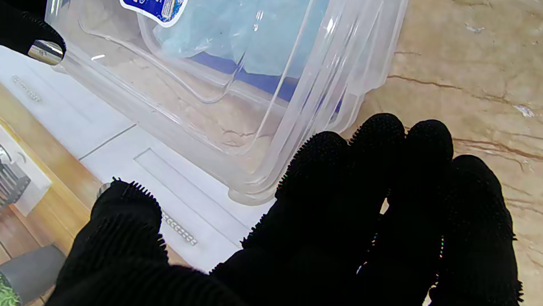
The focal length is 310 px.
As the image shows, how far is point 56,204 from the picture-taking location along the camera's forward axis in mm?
383

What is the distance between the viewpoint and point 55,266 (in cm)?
32.8

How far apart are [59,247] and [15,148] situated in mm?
181

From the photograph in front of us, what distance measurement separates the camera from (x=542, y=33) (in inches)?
5.86

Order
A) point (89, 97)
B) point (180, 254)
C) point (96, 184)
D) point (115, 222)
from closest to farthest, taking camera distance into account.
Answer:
point (115, 222), point (180, 254), point (96, 184), point (89, 97)

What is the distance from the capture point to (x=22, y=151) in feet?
1.407

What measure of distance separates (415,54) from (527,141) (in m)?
0.084

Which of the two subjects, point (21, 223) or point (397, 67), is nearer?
point (397, 67)

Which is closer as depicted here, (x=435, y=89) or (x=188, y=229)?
(x=435, y=89)

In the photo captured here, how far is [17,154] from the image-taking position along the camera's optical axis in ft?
1.395

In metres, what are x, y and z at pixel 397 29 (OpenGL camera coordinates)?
(0.078, 0.076, -0.186)

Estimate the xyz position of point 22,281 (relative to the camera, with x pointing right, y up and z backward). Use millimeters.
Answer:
(-241, -124, -312)

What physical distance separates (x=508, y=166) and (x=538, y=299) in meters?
0.116

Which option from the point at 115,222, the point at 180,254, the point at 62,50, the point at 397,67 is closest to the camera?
the point at 115,222

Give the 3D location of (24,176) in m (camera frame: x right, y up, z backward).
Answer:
(-0.311, -0.030, -0.405)

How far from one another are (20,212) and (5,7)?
0.955ft

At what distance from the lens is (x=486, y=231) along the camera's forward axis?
9.1cm

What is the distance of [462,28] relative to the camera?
17.1 centimetres

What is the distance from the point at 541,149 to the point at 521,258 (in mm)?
91

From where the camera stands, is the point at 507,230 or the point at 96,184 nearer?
the point at 507,230

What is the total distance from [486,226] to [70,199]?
16.98 inches

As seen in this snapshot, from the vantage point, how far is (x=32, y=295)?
0.303 metres

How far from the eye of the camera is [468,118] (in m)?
0.193
